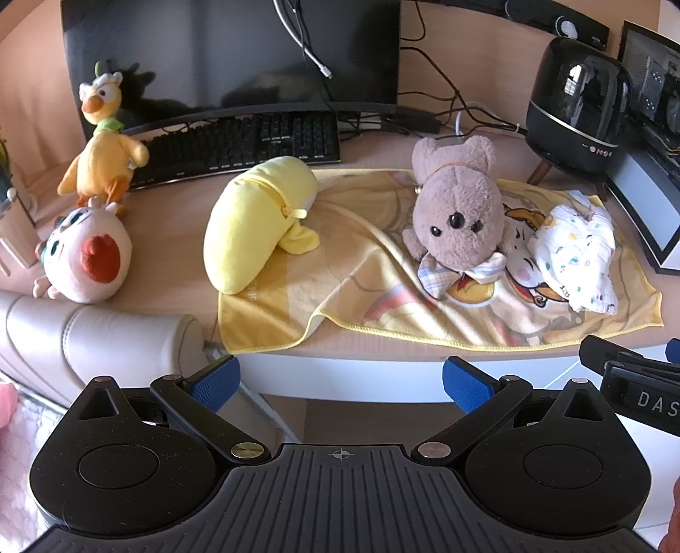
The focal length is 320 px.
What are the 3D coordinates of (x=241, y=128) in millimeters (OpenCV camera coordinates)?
(-184, -289, 530)

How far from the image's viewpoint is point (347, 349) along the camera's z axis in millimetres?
321

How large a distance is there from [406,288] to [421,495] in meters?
0.31

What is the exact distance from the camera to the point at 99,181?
40.7cm

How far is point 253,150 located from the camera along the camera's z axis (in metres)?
0.51

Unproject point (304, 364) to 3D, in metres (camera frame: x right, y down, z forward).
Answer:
(-0.039, 0.090, 0.339)

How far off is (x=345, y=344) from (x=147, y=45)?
0.62 metres

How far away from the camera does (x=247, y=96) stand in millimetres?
486

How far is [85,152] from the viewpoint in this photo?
39.2cm

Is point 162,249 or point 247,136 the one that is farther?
point 247,136

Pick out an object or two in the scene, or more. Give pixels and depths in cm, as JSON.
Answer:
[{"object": "yellow duck plush", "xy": [102, 158], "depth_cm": 40.2}, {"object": "crumpled white patterned cloth", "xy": [574, 251], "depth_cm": 34.0}, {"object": "monitor", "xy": [230, 55], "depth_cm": 42.6}, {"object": "yellow cartoon towel", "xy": [374, 298], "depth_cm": 35.6}, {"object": "beige chair armrest", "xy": [85, 336], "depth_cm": 27.2}, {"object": "brown teddy bear", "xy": [459, 217], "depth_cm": 30.9}]

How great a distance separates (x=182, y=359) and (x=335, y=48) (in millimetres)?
499

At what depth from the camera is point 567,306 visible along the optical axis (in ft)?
1.12

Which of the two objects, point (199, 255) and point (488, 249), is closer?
point (488, 249)

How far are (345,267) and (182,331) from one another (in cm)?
20.0

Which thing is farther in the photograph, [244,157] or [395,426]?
[395,426]

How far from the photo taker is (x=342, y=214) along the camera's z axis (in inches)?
17.14

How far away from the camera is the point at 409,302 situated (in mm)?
346
